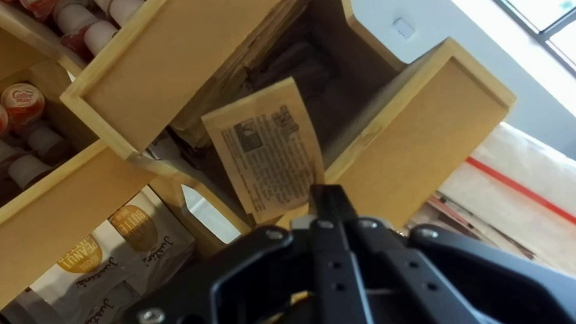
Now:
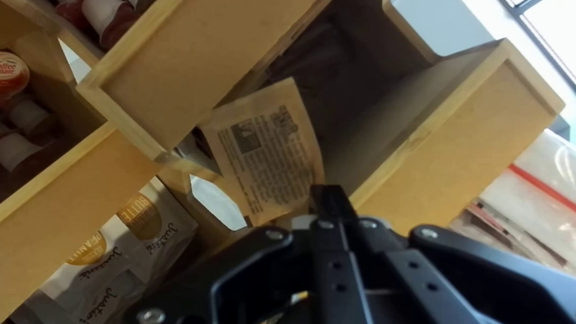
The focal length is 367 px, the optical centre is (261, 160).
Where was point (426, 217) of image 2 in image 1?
[386, 211]
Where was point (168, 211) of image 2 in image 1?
[164, 225]
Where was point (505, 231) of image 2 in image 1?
[469, 225]
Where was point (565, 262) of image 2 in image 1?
[531, 254]
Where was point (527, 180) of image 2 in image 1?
[488, 173]
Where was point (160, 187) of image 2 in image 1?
[157, 201]
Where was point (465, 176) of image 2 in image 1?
[422, 169]
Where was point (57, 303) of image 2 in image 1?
[54, 309]
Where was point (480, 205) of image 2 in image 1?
[442, 200]
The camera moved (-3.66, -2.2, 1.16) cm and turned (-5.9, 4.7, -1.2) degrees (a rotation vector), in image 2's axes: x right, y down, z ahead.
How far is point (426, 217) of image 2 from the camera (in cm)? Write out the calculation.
In image 1: (386, 211)
Lens distortion: small
Without the rotation = (386, 211) rotated by (5.9, -4.7, 1.2) degrees = (352, 174)
Parallax in x = 352 − 426 = -74 px
Pixels from centre = 352 − 261 = 91 px
Depth = (focal length × move right − pixels from centre × move ahead) / parallax = (367 × (-3.66) − 91 × 1.16) / (-74) = (-1343.22 − 105.56) / (-74) = -1448.78 / (-74) = 19.6 cm
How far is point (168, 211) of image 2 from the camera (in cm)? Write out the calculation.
In image 1: (164, 225)
Lens distortion: small
Without the rotation = (164, 225) rotated by (5.9, -4.7, 1.2) degrees = (131, 185)
Parallax in x = 131 − 168 = -37 px
Pixels from centre = 131 − 261 = -130 px
Depth = (focal length × move right − pixels from centre × move ahead) / parallax = (367 × (-3.66) − (-130) × 1.16) / (-37) = (-1343.22 − (-150.8)) / (-37) = -1192.42 / (-37) = 32.2 cm
